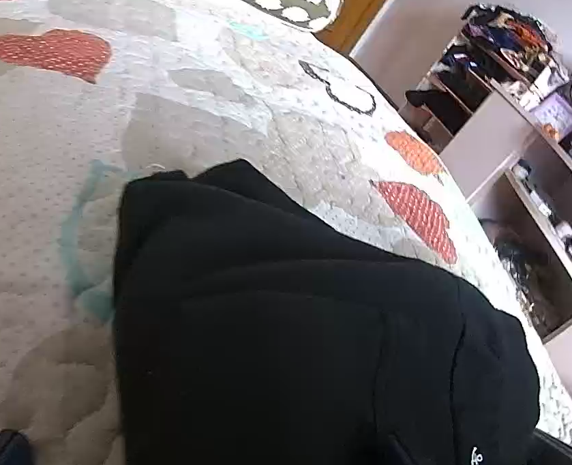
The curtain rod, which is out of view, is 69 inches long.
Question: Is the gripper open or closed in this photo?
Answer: It appears open.

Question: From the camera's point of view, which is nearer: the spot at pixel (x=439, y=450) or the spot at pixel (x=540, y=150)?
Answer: the spot at pixel (x=439, y=450)

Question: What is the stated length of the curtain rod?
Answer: 69 inches

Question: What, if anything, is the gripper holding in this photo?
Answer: The gripper does not appear to be holding anything.

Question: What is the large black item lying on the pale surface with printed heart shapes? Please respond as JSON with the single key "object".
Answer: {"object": "folded garment"}

